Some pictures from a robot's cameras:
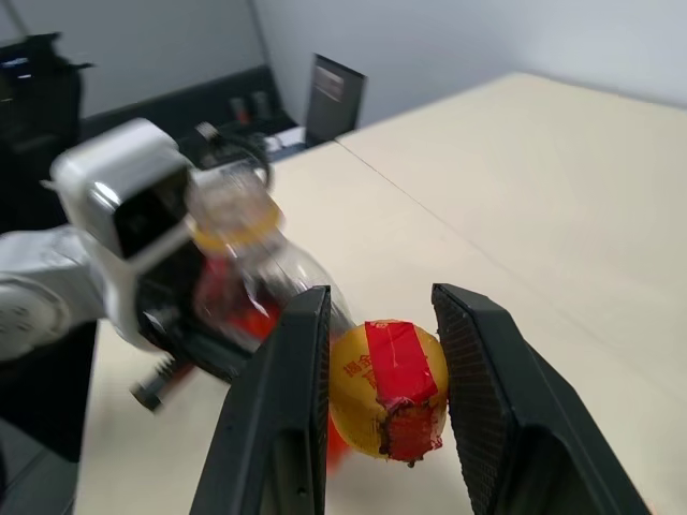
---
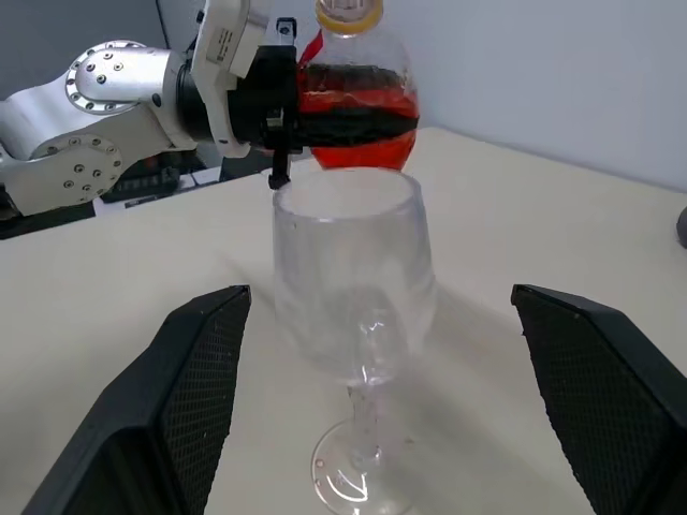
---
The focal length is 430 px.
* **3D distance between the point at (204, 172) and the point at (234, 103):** 0.963 metres
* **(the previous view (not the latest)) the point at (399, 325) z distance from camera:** 0.094 metres
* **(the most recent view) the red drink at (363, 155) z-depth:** 0.266 metres
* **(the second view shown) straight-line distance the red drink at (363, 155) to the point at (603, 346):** 0.214 metres
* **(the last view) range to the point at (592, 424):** 0.072 metres
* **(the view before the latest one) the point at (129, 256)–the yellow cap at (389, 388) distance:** 0.132 metres
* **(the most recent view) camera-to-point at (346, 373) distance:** 0.181 metres
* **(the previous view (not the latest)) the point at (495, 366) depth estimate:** 0.066 metres
